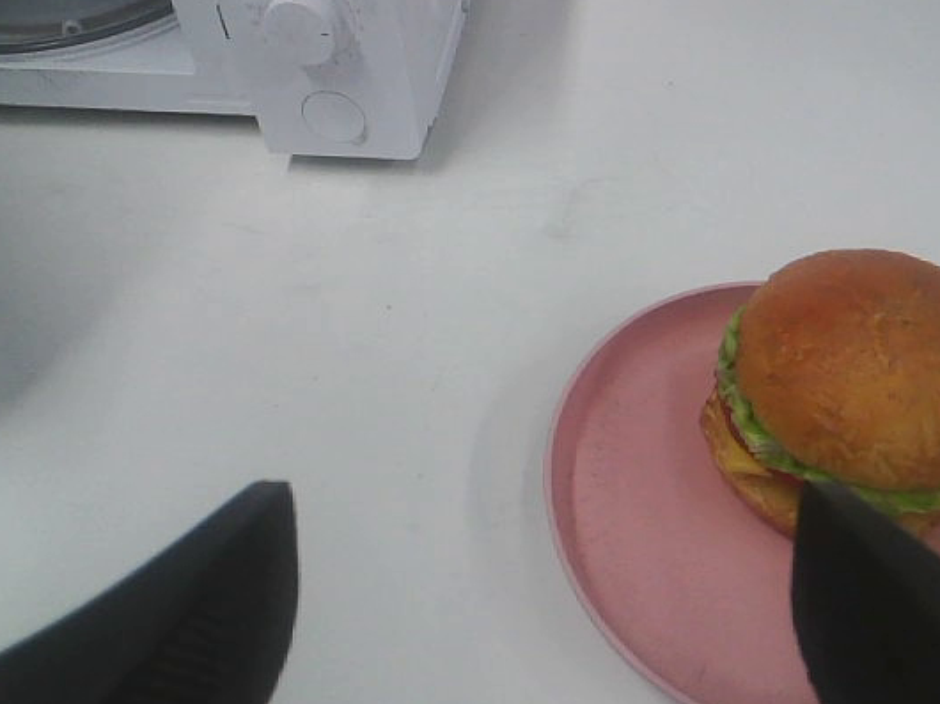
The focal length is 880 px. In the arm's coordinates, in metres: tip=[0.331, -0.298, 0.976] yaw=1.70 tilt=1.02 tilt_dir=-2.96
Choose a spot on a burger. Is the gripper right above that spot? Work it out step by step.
Burger: at (868, 385)
Going straight down, the gripper lands: below the picture
Error right in the picture: about 0.103 m
Error up in the picture: about 0.117 m
Picture right, in the arm's axes = (cos(yaw), sin(yaw)) = (cos(1.70), sin(1.70)) = (-0.129, 0.992)
Picture up, in the arm's axes = (-sin(yaw), cos(yaw)) = (-0.992, -0.129)
Move = error right * picture right + error up * picture up = 0.103 * (-0.129, 0.992) + 0.117 * (-0.992, -0.129) = (-0.129, 0.087) m
Target = tip + move = (0.331, -0.298) + (-0.129, 0.087) = (0.202, -0.211) m
Distance to move = sqrt((-0.129)^2 + 0.087^2) = 0.156 m
Lined up (within 0.02 m)? 0.156 >= 0.02, so no
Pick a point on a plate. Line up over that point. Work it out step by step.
Plate: at (655, 541)
Going straight down, the gripper lands: below the picture
Error right in the picture: about 0.030 m
Error up in the picture: about 0.100 m
Picture right, in the arm's axes = (cos(yaw), sin(yaw)) = (cos(1.70), sin(1.70)) = (-0.129, 0.992)
Picture up, in the arm's axes = (-sin(yaw), cos(yaw)) = (-0.992, -0.129)
Move = error right * picture right + error up * picture up = 0.030 * (-0.129, 0.992) + 0.100 * (-0.992, -0.129) = (-0.103, 0.017) m
Target = tip + move = (0.331, -0.298) + (-0.103, 0.017) = (0.228, -0.281) m
Distance to move = sqrt((-0.103)^2 + 0.017^2) = 0.104 m
Already lined up (within 0.02 m)? 0.104 >= 0.02, so no
